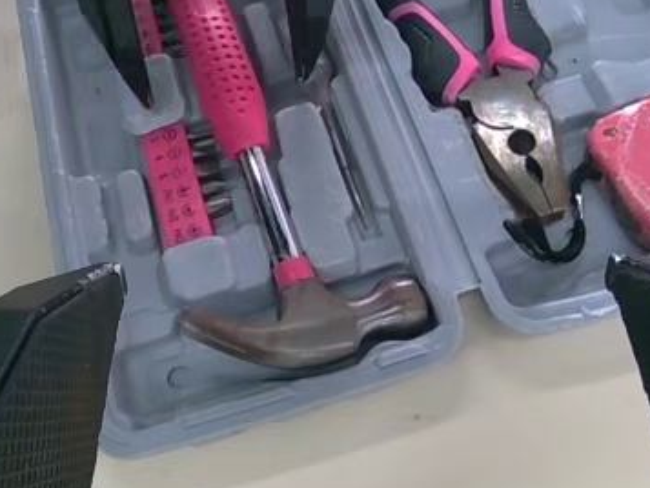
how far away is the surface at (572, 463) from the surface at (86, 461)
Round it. 16 cm
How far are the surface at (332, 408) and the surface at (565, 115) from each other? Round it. 12 cm
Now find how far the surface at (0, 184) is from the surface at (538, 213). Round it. 19 cm
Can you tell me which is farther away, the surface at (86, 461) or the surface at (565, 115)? The surface at (565, 115)
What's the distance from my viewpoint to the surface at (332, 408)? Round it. 22 cm
